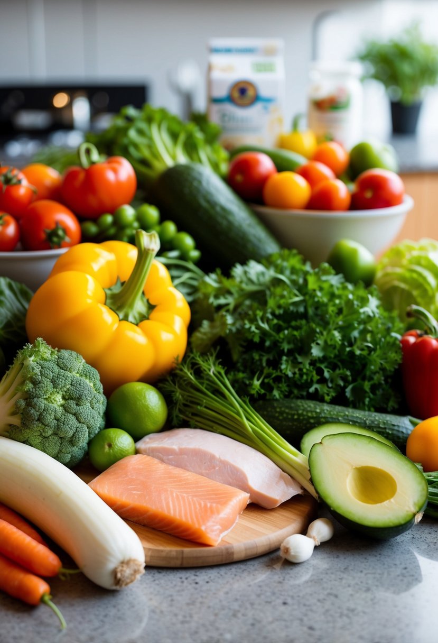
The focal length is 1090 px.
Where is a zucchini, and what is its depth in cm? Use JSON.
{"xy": [324, 413], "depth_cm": 90.0}
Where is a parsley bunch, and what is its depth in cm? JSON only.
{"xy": [300, 332], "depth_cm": 93.8}
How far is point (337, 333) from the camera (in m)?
0.93
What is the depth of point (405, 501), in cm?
78.3
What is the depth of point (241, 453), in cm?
86.0
